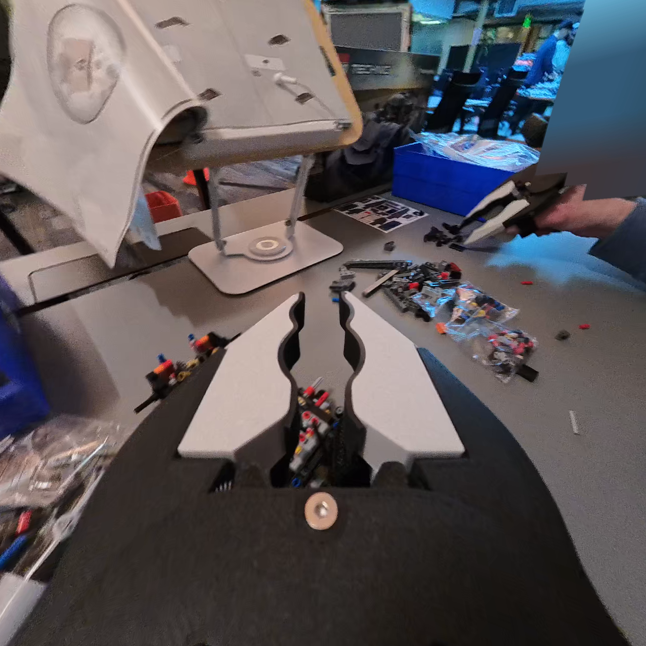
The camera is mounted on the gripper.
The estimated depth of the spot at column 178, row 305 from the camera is 35.9 centimeters.
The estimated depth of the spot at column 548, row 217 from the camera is 41.1 centimeters.
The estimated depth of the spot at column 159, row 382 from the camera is 24.1 centimeters.
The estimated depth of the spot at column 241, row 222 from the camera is 55.2 centimeters.
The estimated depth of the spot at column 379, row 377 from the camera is 8.2 centimeters.
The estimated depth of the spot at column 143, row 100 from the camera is 22.5 centimeters.
